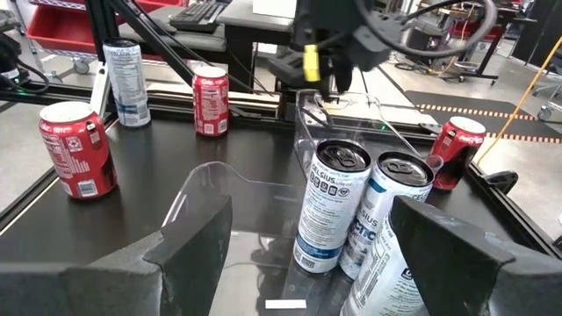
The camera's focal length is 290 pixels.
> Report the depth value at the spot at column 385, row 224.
8 inches
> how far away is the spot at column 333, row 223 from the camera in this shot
11 inches
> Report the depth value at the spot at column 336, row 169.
10 inches
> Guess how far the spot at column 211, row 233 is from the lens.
3 inches
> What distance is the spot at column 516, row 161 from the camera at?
95 inches
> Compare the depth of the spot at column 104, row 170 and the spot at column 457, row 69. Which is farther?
the spot at column 457, row 69
